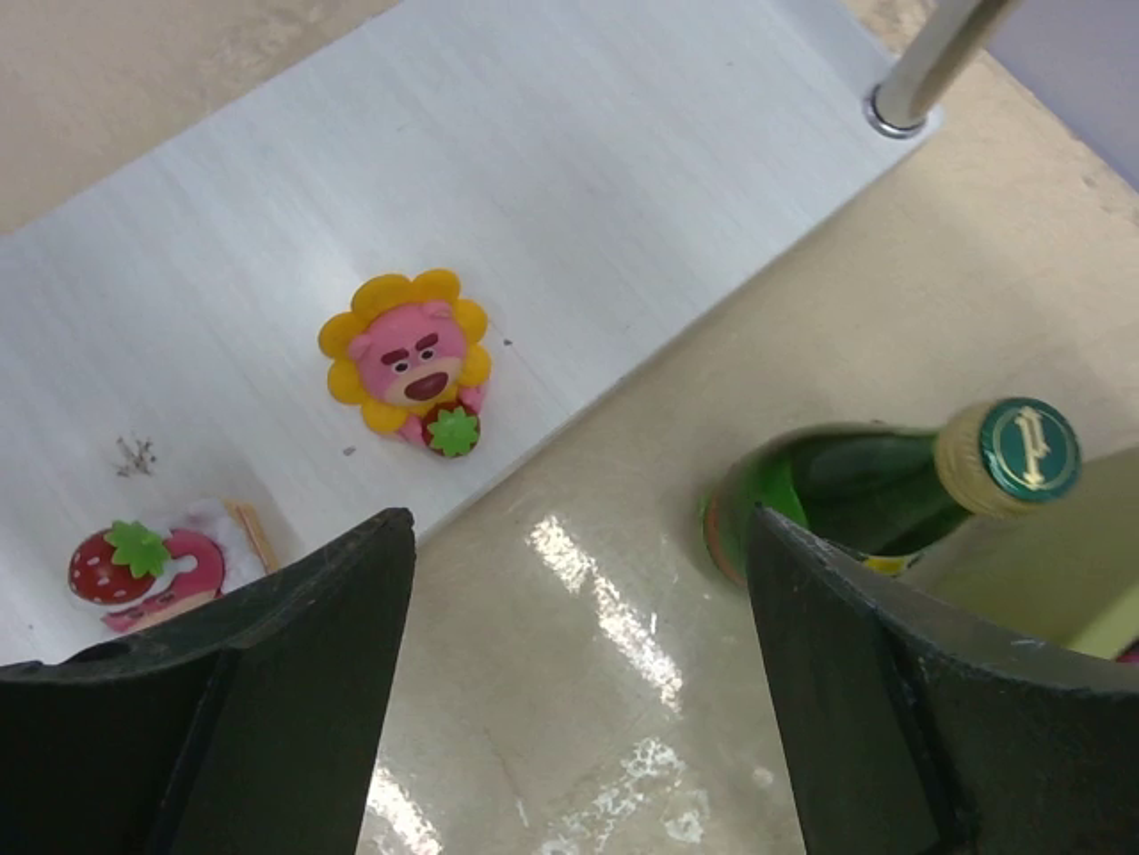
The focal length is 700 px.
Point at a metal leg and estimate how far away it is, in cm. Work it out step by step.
Position in the image: (899, 116)
Edges: (915, 39), (957, 72)
Apparent span = √((957 - 915)² + (72 - 39)²) = 53 px
True span ≈ 2.2 cm
Depth = focal length × true span / apparent span = 700 × 2.2 / 53 = 29.1 cm
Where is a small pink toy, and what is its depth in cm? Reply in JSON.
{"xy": [410, 357], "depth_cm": 22.2}
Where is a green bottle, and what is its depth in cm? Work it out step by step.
Position in the image: (880, 490)
Edges: (881, 426), (903, 569)
Apparent span = √((903 - 881)² + (569 - 426)²) = 145 px
True span ≈ 4.5 cm
Depth = focal length × true span / apparent span = 700 × 4.5 / 145 = 21.7 cm
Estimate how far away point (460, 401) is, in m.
0.252
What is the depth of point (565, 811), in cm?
30.3
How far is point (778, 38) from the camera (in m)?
0.325
